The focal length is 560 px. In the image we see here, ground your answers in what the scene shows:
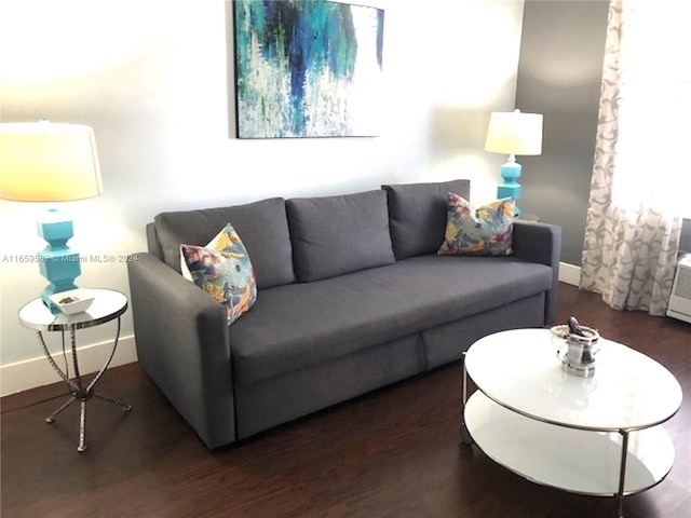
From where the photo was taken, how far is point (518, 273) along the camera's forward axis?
10.2ft

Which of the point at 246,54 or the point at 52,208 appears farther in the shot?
the point at 246,54

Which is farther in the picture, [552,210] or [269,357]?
[552,210]

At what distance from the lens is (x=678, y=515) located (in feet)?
6.28

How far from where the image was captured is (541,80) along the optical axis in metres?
4.29

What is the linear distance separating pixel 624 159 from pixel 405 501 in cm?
290

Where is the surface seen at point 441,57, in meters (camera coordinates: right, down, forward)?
(0.67, -1.40, 3.88)

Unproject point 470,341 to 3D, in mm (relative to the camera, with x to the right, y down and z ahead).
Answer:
(656, 434, 2928)

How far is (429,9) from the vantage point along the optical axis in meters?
3.70

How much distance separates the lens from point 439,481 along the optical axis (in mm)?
2061

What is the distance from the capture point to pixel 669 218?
3.56 meters

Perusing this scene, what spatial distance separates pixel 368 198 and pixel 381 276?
0.53 m

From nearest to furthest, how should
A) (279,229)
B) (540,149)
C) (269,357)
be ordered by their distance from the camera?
(269,357) < (279,229) < (540,149)

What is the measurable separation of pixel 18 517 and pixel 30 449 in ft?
1.29

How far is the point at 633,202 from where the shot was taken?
372 cm

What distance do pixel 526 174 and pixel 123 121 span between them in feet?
10.3

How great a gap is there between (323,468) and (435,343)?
92 cm

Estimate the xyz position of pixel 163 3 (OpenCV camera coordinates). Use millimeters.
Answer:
(-862, -1210, 2639)

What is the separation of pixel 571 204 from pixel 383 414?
2.61m

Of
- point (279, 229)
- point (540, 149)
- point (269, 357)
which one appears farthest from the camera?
point (540, 149)

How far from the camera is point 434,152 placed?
13.2 feet

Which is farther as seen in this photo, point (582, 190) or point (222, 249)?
point (582, 190)

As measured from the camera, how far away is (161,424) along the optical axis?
7.79ft
